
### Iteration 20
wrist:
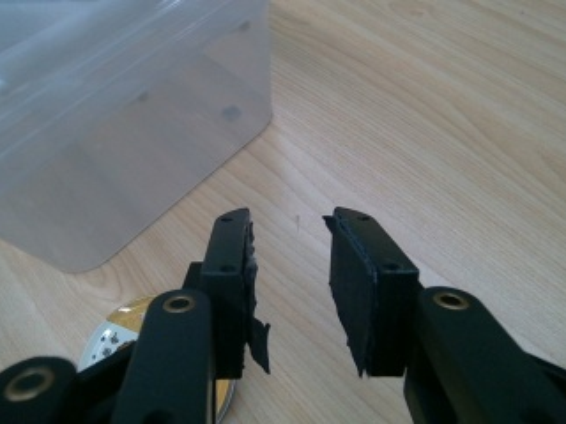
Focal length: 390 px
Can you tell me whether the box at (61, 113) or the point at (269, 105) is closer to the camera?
the box at (61, 113)
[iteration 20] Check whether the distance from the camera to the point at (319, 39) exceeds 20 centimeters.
yes

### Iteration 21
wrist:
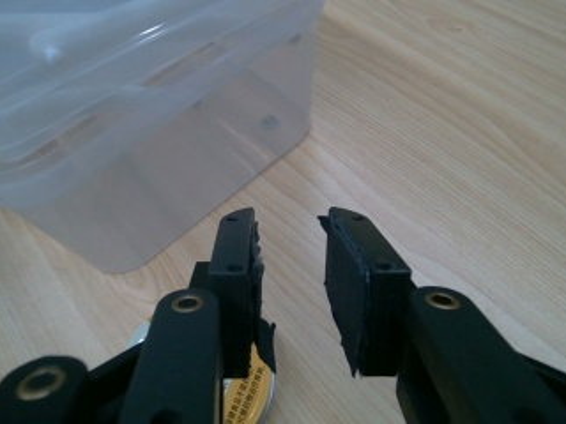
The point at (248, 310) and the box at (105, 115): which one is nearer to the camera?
the point at (248, 310)
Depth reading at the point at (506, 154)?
24.8 centimeters
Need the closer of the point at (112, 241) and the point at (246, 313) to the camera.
the point at (246, 313)
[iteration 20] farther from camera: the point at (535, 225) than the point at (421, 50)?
no
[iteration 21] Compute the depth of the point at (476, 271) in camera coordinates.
21.2 centimeters
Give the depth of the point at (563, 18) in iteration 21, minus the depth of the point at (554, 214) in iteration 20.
8.7 centimeters
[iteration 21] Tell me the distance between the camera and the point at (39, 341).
19.9 centimeters
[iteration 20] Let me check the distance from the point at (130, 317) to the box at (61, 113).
9.6 centimeters
